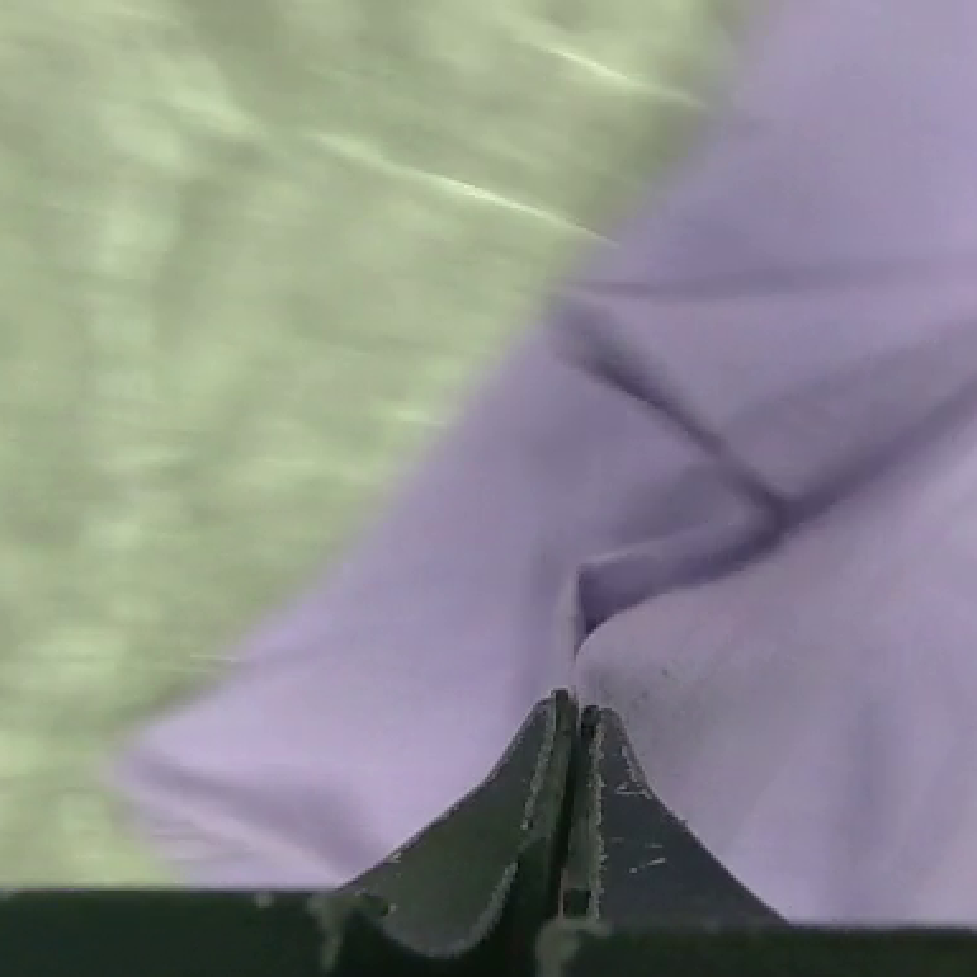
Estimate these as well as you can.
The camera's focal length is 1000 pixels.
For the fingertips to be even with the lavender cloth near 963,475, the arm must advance 9 centimetres.
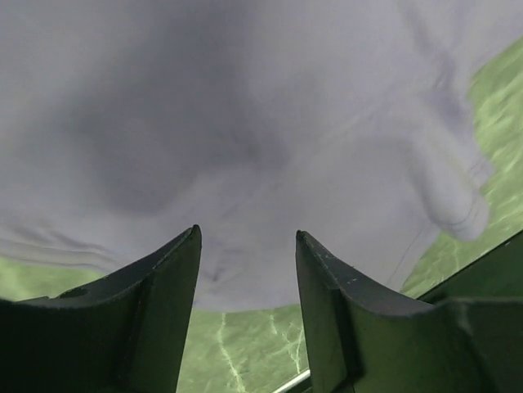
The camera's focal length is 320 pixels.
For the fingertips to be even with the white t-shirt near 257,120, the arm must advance 6 centimetres.
